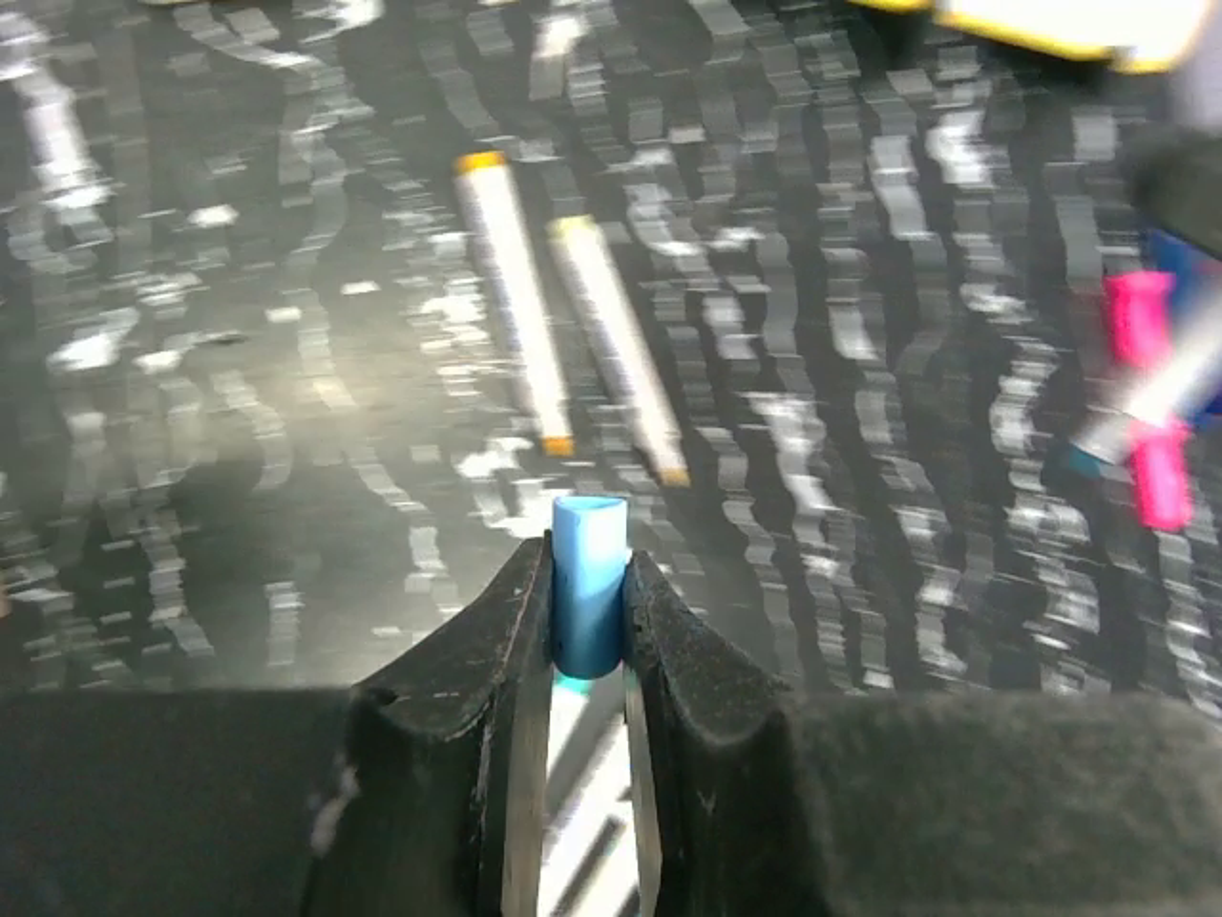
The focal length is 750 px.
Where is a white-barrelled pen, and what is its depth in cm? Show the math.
Pixel: (485, 182)
Edges: (477, 153), (564, 456)
Span in the image = √((564 - 477)² + (456 - 153)²) = 315 px
True span ≈ 11.5 cm
Distance = focal length · true span / span in the image = 750 · 11.5 / 315 = 27.4 cm
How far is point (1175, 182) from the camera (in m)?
0.15
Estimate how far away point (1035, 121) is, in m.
0.41
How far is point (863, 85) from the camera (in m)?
0.35
